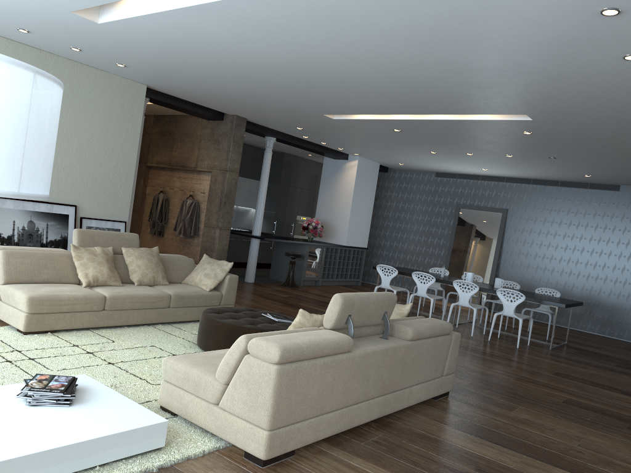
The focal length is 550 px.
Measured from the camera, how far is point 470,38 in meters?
4.25

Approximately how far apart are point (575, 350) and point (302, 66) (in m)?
6.25

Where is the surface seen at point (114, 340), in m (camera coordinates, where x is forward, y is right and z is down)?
(5.12, -1.88, 0.98)

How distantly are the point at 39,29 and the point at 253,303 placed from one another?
4.60 meters

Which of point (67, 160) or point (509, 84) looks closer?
point (509, 84)

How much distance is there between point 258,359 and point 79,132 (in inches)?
213

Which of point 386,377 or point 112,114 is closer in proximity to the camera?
point 386,377

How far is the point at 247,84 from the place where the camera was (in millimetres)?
6930

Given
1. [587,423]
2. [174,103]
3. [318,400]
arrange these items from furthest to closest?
1. [174,103]
2. [587,423]
3. [318,400]

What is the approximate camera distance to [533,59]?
177 inches

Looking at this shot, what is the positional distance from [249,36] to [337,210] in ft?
25.8

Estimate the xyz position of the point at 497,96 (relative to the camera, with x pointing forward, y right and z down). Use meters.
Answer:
(5.77, 1.92, -1.48)

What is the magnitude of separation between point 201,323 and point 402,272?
5.25 meters

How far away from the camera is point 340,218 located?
1262 centimetres

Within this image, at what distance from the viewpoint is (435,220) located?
1314 centimetres

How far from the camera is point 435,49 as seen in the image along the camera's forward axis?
4616mm

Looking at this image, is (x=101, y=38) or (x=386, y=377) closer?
(x=386, y=377)

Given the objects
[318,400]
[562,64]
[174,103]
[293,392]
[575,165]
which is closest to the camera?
[293,392]

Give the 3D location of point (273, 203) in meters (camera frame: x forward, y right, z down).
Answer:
(13.90, -1.06, -0.84)

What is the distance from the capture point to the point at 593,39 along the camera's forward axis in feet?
12.8

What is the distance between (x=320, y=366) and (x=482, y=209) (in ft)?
32.5

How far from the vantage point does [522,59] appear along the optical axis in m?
4.54

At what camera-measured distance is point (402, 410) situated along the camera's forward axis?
443cm
